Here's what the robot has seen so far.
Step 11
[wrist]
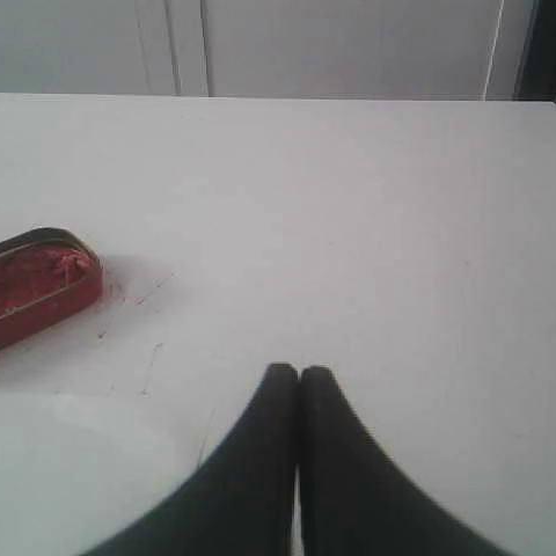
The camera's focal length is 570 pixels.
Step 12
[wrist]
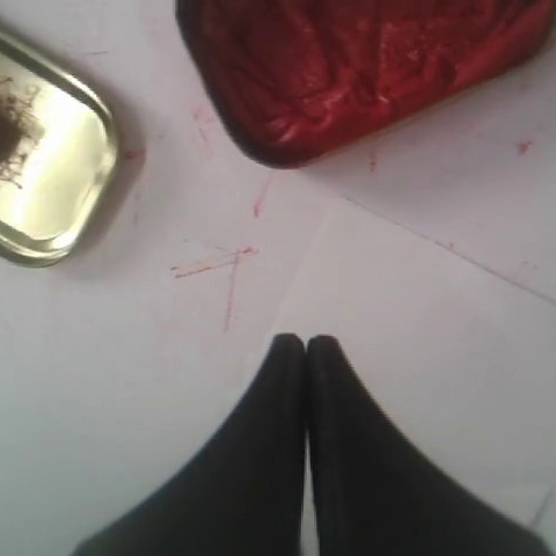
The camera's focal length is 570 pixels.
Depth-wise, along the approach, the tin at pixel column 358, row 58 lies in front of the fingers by 0.132m.
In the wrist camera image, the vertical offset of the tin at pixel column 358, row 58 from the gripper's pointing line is 0.068m up.
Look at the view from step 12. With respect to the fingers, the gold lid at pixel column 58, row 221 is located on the left.
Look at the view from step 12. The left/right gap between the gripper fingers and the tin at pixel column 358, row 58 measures 0.022m to the right.
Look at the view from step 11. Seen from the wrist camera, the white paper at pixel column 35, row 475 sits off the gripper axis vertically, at 0.125m down.
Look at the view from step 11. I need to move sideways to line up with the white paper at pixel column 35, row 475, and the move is 0.129m to the left.
